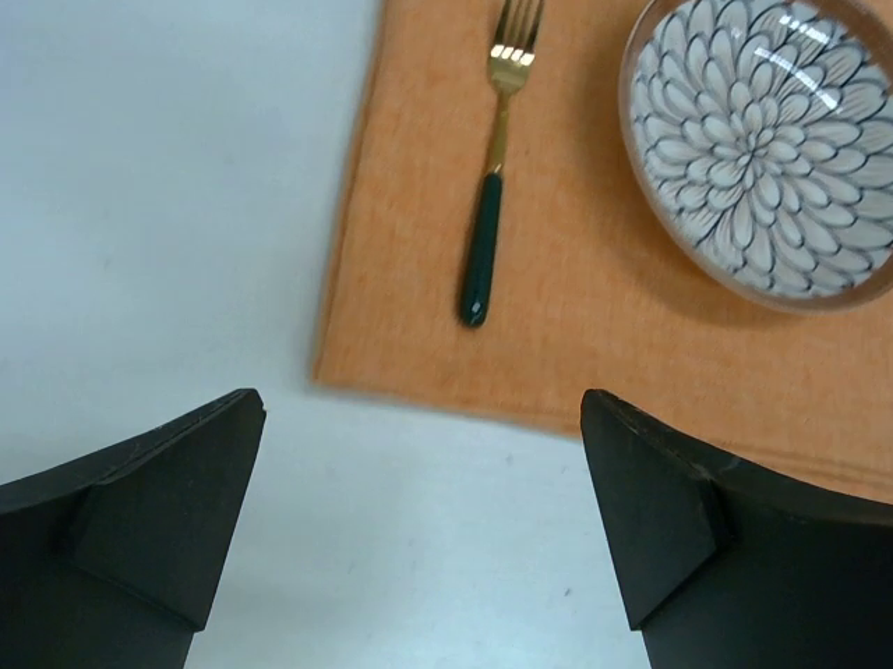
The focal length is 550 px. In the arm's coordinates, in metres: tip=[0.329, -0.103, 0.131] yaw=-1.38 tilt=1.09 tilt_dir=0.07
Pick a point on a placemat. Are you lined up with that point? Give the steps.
Placemat: pixel (600, 305)
Where the gripper would land if lowered straight down: (384, 422)
Error right in the image: about 0.113 m
Error up in the image: about 0.061 m
Image right, in the arm's axes = (cos(yaw), sin(yaw)) = (cos(-1.38), sin(-1.38)) = (0.190, -0.982)
Image up, in the arm's axes = (-sin(yaw), cos(yaw)) = (0.982, 0.190)
Move = error right * image right + error up * image up = 0.113 * (0.190, -0.982) + 0.061 * (0.982, 0.190) = (0.081, -0.099) m
Goal = tip + move = (0.329, -0.103) + (0.081, -0.099) = (0.410, -0.202) m
Length of the move = sqrt(0.081^2 + (-0.099)^2) = 0.128 m
Lined up (within 0.02 m)? 0.128 >= 0.02, so no
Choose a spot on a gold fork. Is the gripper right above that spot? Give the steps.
Gold fork: pixel (509, 62)
Where the gripper would land if lowered straight down: (384, 422)
Error right in the image: about 0.063 m
Error up in the image: about 0.193 m
Image right, in the arm's axes = (cos(yaw), sin(yaw)) = (cos(-1.38), sin(-1.38)) = (0.190, -0.982)
Image up, in the arm's axes = (-sin(yaw), cos(yaw)) = (0.982, 0.190)
Move = error right * image right + error up * image up = 0.063 * (0.190, -0.982) + 0.193 * (0.982, 0.190) = (0.201, -0.025) m
Goal = tip + move = (0.329, -0.103) + (0.201, -0.025) = (0.530, -0.128) m
Length of the move = sqrt(0.201^2 + (-0.025)^2) = 0.203 m
Lined up (within 0.02 m)? 0.203 >= 0.02, so no
